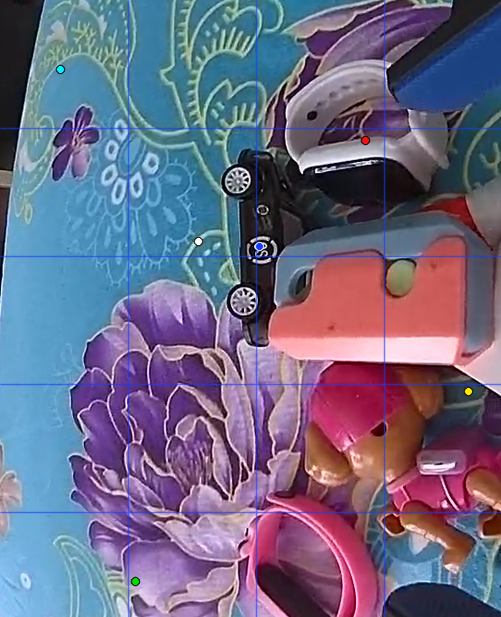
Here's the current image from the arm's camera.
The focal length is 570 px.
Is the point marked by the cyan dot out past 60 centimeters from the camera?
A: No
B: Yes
A
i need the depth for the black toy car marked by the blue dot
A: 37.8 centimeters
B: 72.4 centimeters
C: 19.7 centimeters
C
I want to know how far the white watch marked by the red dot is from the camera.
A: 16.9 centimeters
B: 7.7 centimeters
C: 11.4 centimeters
A
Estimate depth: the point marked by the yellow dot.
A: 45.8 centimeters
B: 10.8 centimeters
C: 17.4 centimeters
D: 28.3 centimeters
C
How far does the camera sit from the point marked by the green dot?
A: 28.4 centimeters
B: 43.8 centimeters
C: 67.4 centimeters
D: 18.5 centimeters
A
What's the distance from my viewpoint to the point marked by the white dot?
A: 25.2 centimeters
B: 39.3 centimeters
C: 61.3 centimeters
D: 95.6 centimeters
A
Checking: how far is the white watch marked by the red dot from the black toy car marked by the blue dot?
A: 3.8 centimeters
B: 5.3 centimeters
B
